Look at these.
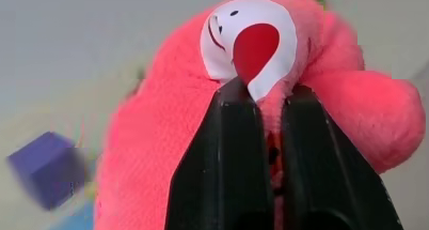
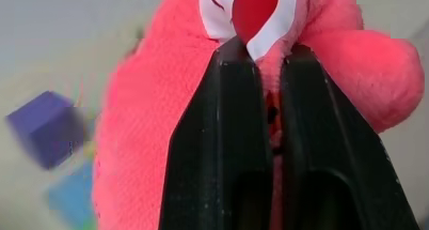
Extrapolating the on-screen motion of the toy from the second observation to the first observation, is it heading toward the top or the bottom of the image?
the bottom
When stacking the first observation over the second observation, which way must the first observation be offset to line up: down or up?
up
